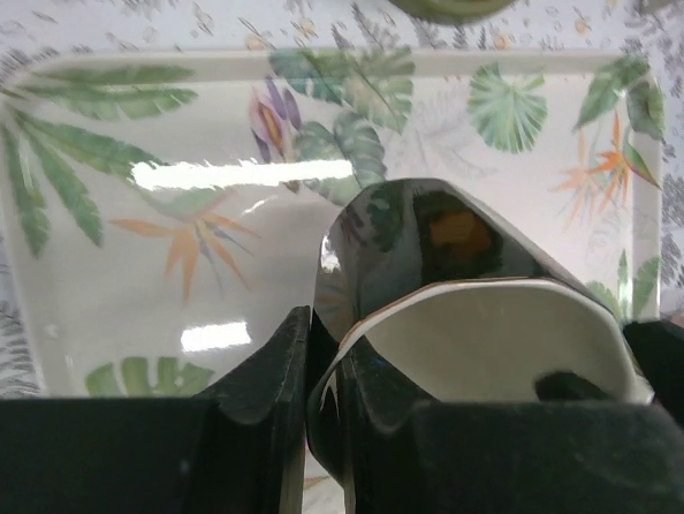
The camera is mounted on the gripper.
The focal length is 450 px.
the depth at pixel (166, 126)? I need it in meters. 0.231 m
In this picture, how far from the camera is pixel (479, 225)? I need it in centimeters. 13.2 cm
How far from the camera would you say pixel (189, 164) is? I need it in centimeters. 23.7 cm
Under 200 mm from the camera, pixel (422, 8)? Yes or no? No
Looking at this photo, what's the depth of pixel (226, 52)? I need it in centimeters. 23.3 cm
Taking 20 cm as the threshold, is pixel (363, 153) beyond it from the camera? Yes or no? Yes
